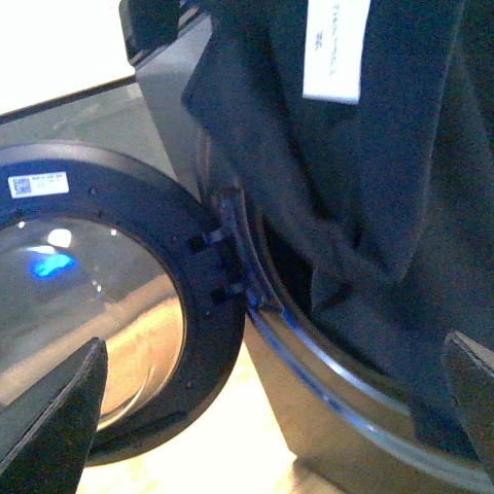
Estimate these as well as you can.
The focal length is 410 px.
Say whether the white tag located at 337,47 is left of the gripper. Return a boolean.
False
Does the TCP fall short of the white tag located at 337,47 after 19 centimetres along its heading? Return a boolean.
False
